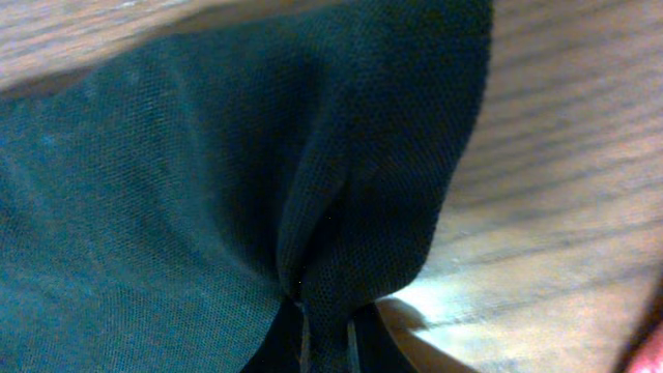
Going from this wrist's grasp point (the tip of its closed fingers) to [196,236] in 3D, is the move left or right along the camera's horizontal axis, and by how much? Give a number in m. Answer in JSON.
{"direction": "left", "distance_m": 0.037}

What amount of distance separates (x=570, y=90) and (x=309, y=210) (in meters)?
0.067

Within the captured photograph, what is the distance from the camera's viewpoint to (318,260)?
3.51 inches

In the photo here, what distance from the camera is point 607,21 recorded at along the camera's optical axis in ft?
0.235

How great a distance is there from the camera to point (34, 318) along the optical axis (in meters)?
0.115

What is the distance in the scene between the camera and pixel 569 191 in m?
0.083

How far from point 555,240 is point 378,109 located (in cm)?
5.8

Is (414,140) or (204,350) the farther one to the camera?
(204,350)

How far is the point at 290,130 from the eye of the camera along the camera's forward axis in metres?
0.083

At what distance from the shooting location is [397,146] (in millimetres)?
80

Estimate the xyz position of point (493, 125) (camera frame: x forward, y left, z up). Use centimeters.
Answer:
(8.0, -3.9, 1.4)

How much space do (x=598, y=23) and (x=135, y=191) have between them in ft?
0.390

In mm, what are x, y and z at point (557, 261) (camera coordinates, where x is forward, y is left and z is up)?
(89, -61, -20)

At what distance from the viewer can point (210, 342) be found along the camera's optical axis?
0.349ft

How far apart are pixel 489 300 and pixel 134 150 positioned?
105mm

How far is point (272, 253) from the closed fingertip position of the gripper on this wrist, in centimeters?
2.2

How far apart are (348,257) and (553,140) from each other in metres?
0.057

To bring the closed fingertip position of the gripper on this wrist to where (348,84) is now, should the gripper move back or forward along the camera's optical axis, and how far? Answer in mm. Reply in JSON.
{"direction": "back", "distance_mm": 18}

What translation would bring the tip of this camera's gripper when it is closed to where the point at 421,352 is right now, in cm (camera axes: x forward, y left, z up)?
(0.6, -2.8, -1.6)

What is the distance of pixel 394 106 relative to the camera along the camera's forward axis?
0.254 feet

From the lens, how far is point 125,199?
0.305 feet

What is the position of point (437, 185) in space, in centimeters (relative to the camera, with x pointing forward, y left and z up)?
(8.4, -2.7, 0.0)

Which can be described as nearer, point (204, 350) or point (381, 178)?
point (381, 178)

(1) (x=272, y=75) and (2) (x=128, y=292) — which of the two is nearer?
(1) (x=272, y=75)
